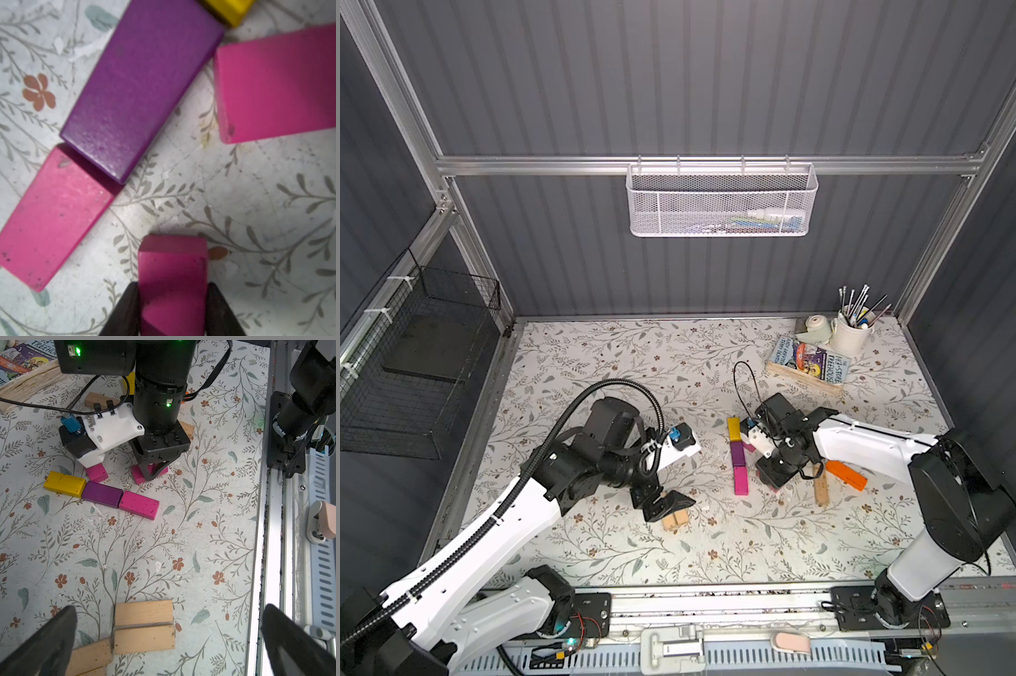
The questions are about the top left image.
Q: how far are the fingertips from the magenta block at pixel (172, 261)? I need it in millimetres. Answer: Distance is 26 millimetres.
